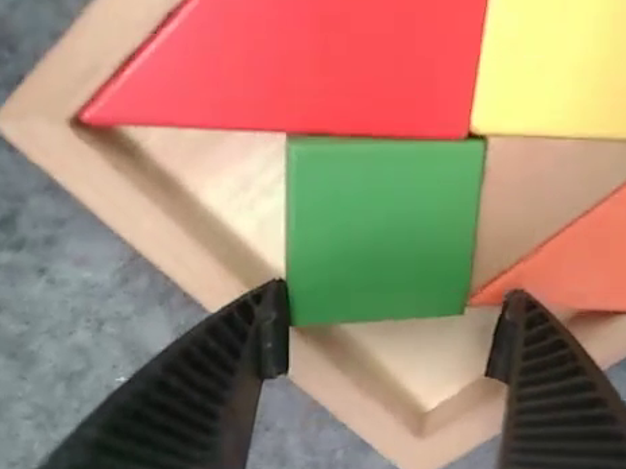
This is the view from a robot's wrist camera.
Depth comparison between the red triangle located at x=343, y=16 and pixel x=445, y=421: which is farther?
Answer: That's pixel x=445, y=421.
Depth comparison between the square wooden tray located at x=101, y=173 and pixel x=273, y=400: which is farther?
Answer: That's pixel x=273, y=400.
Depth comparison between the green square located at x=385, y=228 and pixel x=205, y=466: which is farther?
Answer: That's the green square located at x=385, y=228.
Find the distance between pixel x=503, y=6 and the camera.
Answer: Around 10.0 cm.
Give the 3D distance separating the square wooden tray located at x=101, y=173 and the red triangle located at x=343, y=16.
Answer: I'd say 5.4 cm.
